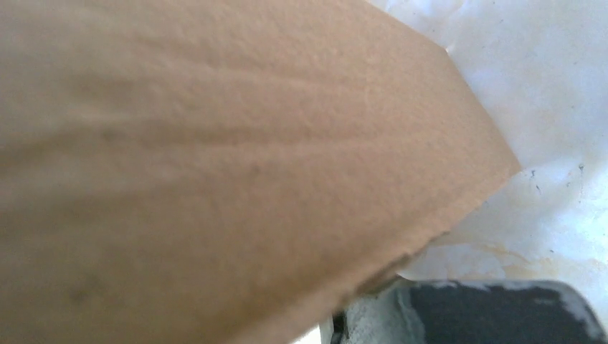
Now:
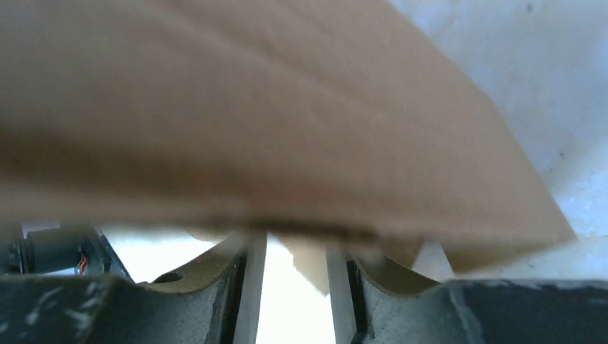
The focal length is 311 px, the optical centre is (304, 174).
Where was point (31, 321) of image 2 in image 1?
on the gripper
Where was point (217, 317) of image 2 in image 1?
on the gripper
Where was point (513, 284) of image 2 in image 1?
on the gripper
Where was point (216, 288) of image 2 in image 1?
on the gripper
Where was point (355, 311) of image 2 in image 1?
on the gripper
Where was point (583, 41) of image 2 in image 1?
out of view
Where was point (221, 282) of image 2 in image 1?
on the gripper
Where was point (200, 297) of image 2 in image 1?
on the gripper
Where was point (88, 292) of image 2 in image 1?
on the gripper
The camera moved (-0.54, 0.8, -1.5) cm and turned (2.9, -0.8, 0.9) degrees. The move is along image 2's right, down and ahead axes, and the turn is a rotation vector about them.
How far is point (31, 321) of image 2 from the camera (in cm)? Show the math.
In image 1: it moves with the camera, so can't triangulate
Depth by eye ≈ 3.1 cm
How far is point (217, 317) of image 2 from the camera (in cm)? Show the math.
In image 1: it moves with the camera, so can't triangulate
Depth by eye ≈ 6.3 cm
